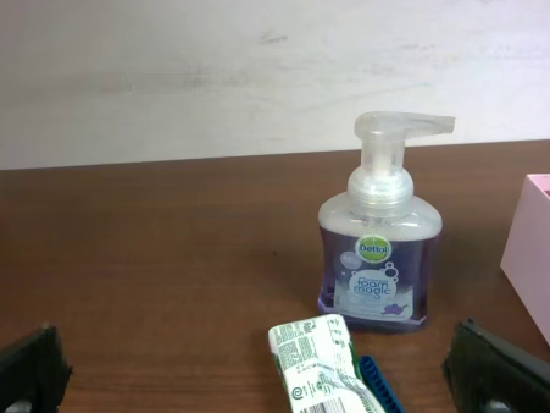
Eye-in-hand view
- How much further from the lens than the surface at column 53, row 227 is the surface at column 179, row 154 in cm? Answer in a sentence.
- The camera's distance to the surface at column 179, row 154 is greater than its distance to the surface at column 53, row 227 by 15.6 cm.
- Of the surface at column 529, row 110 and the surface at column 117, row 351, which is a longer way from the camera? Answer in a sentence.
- Out of the surface at column 529, row 110 and the surface at column 117, row 351, the one further from the camera is the surface at column 529, row 110.
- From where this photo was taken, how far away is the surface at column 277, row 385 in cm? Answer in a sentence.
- The surface at column 277, row 385 sits 27.5 cm from the camera.
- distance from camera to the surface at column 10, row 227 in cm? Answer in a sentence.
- The range from the camera to the surface at column 10, row 227 is 49.2 cm.
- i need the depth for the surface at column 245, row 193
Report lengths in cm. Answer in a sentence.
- Measured from the camera, the surface at column 245, row 193 is 52.1 cm away.
